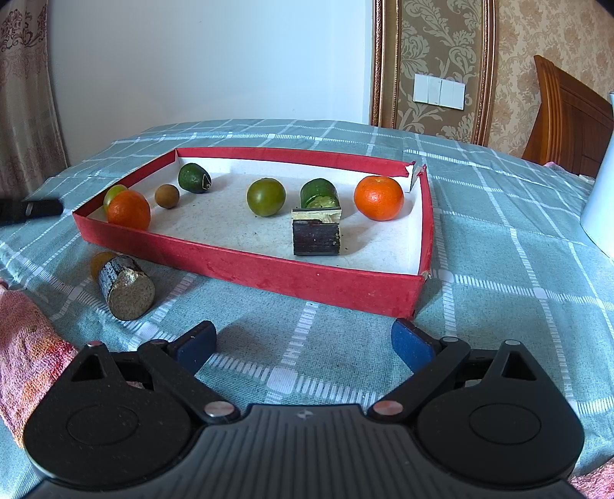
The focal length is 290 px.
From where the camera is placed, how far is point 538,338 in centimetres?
14.3

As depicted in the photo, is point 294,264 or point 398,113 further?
point 398,113

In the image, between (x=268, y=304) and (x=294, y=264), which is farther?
(x=268, y=304)

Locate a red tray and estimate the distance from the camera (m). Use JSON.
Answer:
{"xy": [246, 265], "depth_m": 0.168}

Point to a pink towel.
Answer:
(27,346)

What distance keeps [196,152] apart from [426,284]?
12.64 inches

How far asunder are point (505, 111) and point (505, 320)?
0.991 metres

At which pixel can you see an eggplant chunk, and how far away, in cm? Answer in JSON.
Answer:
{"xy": [317, 236], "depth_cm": 19.3}

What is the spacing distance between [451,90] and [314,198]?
781 mm

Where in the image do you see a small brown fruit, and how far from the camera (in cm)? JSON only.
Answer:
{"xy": [167, 196], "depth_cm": 26.2}

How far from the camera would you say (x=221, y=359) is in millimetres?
144

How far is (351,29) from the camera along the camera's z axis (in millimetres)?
666

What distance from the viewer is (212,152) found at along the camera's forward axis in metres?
0.341

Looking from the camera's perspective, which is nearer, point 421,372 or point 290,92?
point 421,372

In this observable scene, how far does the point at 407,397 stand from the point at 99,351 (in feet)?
0.301

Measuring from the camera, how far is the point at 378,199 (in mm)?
236

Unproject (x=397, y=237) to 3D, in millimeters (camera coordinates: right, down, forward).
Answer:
(77, -16, 231)

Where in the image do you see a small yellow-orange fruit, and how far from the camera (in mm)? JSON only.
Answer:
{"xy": [101, 261], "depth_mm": 171}

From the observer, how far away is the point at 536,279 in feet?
0.616

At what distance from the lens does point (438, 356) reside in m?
0.078

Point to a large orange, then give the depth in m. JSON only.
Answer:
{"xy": [129, 210], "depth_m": 0.214}

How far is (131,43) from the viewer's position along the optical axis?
65.9 centimetres

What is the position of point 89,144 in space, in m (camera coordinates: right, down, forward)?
(-0.882, -0.460, 0.864)
